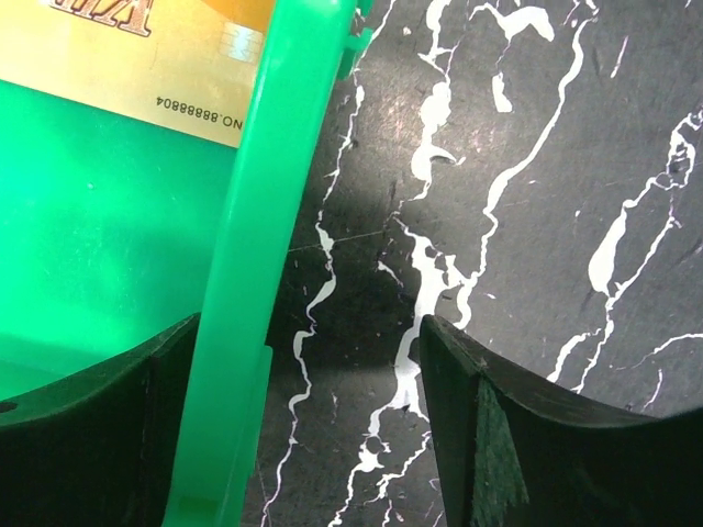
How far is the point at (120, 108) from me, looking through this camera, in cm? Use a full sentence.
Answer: The z-distance from the camera to the point at (120, 108) is 13.2 centimetres.
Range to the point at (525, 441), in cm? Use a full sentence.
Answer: From the lens, the point at (525, 441) is about 6.9 centimetres away.
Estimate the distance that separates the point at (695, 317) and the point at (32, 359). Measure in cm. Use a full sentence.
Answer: The segment joining the point at (695, 317) and the point at (32, 359) has a length of 22.5 centimetres.
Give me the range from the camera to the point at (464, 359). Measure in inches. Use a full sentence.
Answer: From the viewpoint of this photo, the point at (464, 359) is 4.0 inches away.
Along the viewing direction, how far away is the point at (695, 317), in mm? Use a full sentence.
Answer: The distance from the camera to the point at (695, 317) is 166 millimetres.
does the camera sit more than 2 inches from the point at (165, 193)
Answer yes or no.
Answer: yes
